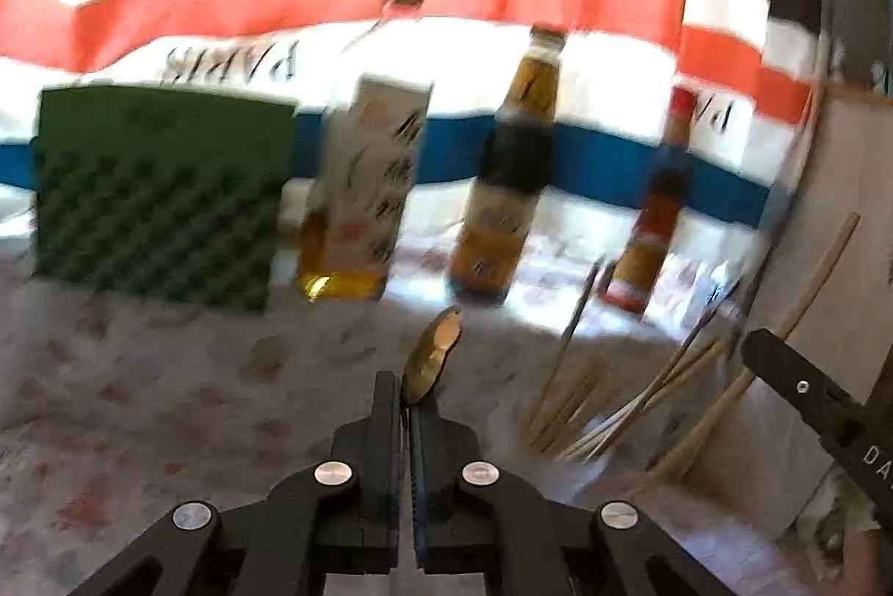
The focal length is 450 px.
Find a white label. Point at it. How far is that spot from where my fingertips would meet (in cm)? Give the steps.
Where the fingertips would meet: at (396, 385), depth ≈ 13.1 cm
White label: at (377, 139), depth ≈ 29.4 cm
Forward = object depth - fingertip depth = 29.4 - 13.1 = 16.3 cm
Right of the fingertips ≈ -1.3 cm
Down from the fingertips ≈ -12.0 cm
Distance = √(forward² + right² + down²) = √(16.3² + (-1.3)² + (-12.0)²) = 20.3 cm
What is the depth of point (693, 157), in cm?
39.4
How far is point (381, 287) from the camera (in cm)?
35.0
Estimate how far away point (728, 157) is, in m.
0.370
